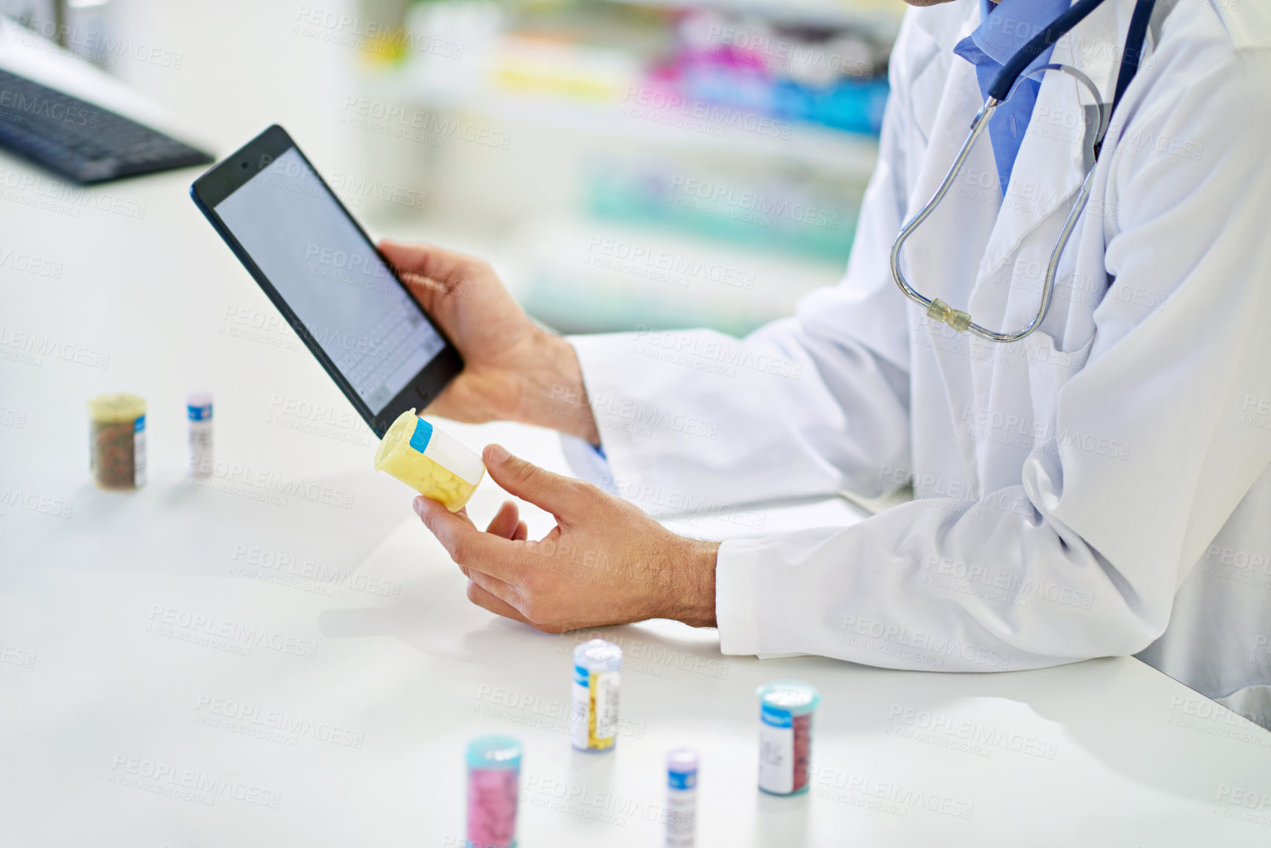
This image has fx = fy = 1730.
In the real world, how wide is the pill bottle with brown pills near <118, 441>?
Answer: ~3.6 centimetres
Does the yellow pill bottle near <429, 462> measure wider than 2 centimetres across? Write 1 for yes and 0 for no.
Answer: 1
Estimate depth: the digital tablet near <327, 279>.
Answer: ~116.1 centimetres
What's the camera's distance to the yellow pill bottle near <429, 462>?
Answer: ~104.7 centimetres
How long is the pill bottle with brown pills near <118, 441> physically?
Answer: ~6.3 centimetres
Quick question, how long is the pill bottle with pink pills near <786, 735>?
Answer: ~5.9 centimetres
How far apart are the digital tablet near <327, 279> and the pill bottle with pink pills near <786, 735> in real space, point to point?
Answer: ~46.4 centimetres
